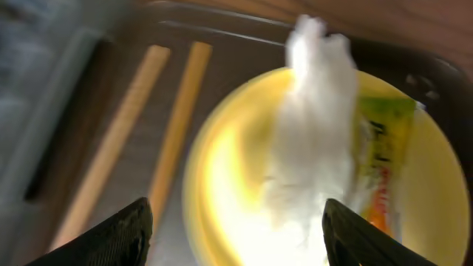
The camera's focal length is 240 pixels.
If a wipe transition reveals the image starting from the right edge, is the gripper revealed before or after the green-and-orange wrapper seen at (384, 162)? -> after
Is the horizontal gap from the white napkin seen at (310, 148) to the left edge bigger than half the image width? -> yes
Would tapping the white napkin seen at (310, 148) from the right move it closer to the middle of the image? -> yes
